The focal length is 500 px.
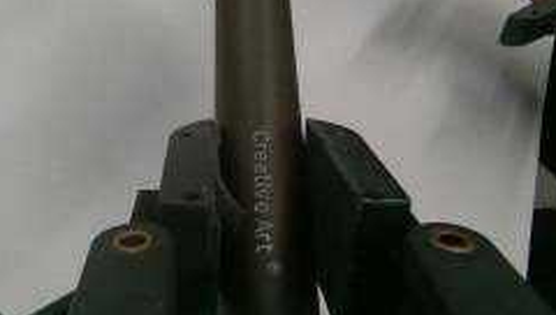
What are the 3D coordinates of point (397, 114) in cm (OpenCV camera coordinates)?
(6.9, -2.5, 30.8)

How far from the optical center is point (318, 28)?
0.312m

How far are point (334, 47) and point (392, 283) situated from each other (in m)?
0.248

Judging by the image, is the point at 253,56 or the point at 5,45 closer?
the point at 253,56

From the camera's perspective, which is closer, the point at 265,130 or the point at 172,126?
the point at 265,130

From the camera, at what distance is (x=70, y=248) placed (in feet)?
0.529

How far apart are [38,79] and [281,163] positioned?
13.7cm

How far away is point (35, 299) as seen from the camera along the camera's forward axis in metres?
0.147

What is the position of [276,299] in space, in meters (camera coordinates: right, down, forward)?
(0.000, 0.023, 0.082)

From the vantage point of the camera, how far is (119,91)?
20.6 cm

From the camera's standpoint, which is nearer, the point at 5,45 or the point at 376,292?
the point at 376,292

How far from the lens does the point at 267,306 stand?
0.081 meters

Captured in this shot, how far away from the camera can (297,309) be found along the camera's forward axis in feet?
0.271

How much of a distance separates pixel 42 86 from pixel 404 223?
161 mm

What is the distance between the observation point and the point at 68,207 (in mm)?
168

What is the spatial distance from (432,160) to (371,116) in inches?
1.71

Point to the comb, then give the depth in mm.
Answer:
(260, 158), 92 mm

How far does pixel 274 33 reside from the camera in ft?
0.349
